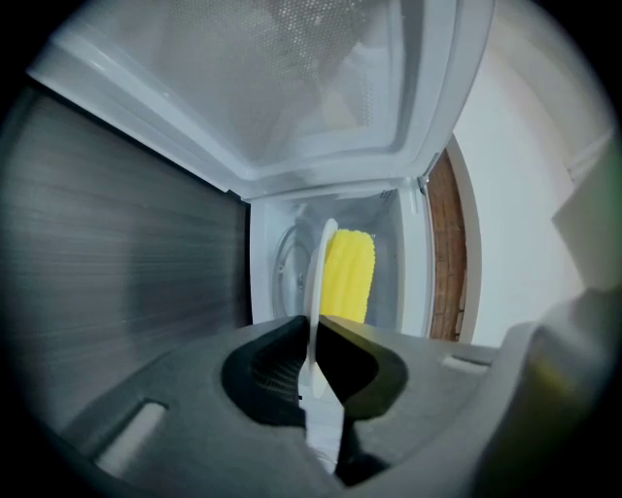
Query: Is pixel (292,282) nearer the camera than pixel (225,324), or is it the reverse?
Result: Pixel (225,324) is closest.
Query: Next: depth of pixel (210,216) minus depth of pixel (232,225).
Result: Just about -37 mm.
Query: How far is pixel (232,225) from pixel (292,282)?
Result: 143 mm or so.
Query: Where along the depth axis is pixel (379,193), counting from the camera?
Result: Pixel (379,193) sits about 169 mm away.
